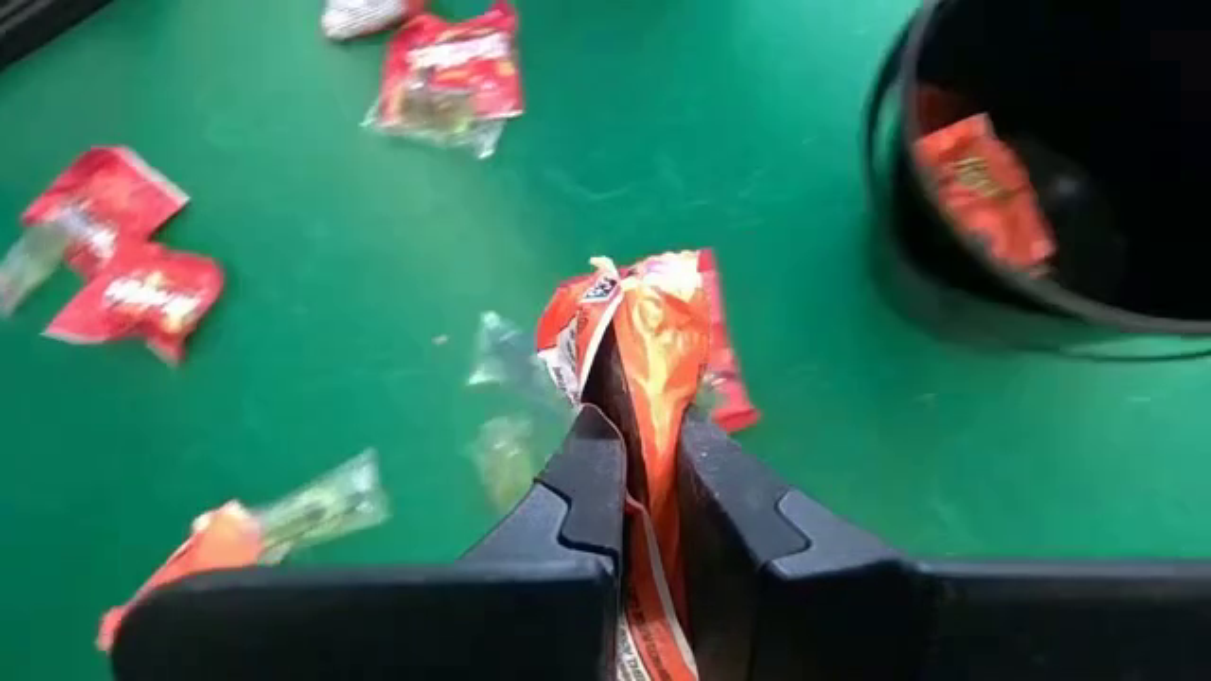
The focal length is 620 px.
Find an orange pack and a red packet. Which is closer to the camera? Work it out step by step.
Orange pack: pixel (646, 303), depth ≈ 10.4 cm
Red packet: pixel (110, 199), depth ≈ 37.3 cm
Comparison: 10.4 < 37.3
Answer: orange pack
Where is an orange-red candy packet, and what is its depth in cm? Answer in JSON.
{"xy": [981, 180], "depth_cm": 27.2}
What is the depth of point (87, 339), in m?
0.34
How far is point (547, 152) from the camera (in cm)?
34.0
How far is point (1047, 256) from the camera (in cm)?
26.2
